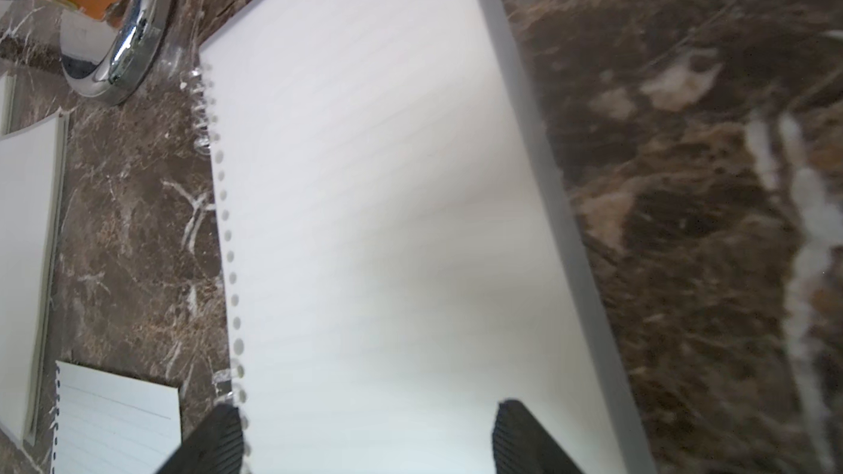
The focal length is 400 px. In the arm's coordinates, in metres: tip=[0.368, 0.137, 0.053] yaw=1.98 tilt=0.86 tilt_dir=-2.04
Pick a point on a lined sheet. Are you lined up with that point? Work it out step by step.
Lined sheet: at (403, 314)
Going straight down, the gripper lands at: (446, 382)
Error right in the picture: about -0.015 m
Error up in the picture: about 0.018 m
Picture right, in the arm's axes = (cos(yaw), sin(yaw)) = (cos(1.98), sin(1.98)) = (-0.398, 0.917)
Picture up, in the arm's axes = (-sin(yaw), cos(yaw)) = (-0.917, -0.398)
Move = error right * picture right + error up * picture up = -0.015 * (-0.398, 0.917) + 0.018 * (-0.917, -0.398) = (-0.011, -0.021) m
Goal = tip + move = (0.368, 0.137) + (-0.011, -0.021) = (0.357, 0.116) m
Distance to move = sqrt((-0.011)^2 + (-0.021)^2) = 0.024 m
Lined up (within 0.02 m)? 0.024 >= 0.02, so no
